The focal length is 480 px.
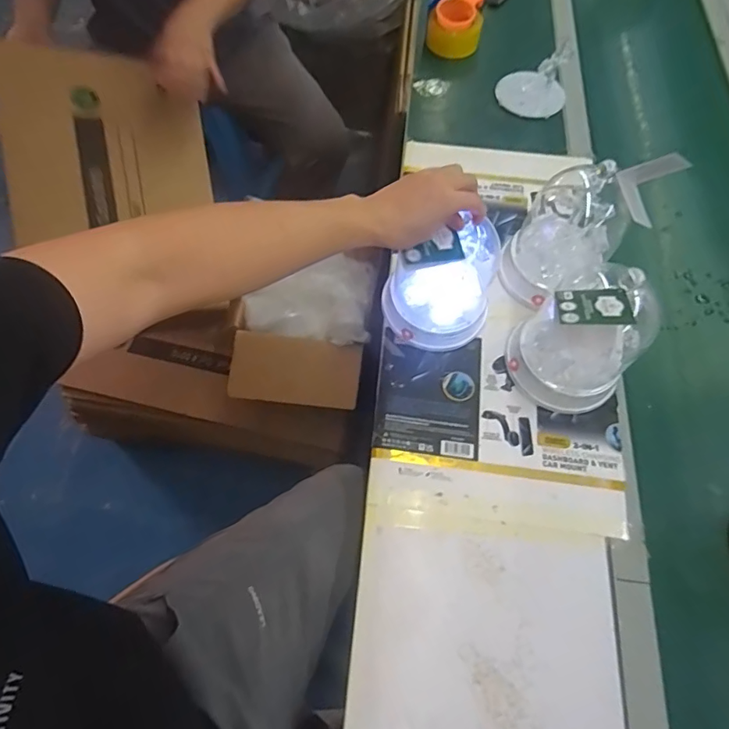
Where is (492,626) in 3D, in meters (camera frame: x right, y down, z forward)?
(0.146, 0.297, 0.543)

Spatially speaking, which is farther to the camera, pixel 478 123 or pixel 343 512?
pixel 478 123

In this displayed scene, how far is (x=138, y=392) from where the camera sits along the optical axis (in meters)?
1.202

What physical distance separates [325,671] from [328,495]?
7.96 inches

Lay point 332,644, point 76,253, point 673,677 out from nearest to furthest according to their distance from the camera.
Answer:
point 76,253
point 332,644
point 673,677

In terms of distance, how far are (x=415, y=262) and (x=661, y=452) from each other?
1.488 feet

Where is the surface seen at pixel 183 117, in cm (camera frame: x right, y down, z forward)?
(-38.0, -51.7, 100.2)

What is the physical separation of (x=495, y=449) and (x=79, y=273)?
51.4 cm

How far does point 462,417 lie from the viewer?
65.4cm

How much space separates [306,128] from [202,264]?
96.3 cm

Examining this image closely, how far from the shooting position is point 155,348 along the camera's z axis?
47.77 inches

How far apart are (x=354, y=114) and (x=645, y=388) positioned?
1.321 m

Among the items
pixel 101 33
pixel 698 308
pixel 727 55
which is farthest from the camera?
pixel 101 33

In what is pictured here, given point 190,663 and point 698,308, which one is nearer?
point 190,663

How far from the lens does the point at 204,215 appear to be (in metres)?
0.366

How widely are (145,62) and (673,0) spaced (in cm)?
133.2

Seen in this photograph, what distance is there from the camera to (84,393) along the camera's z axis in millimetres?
1194

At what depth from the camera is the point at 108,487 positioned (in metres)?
1.248

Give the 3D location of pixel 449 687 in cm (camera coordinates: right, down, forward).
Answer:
(9.3, 35.0, 51.9)

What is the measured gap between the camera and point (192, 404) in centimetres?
120.1

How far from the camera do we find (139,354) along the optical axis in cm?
121.0

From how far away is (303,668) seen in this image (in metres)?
0.542

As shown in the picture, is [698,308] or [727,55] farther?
[727,55]
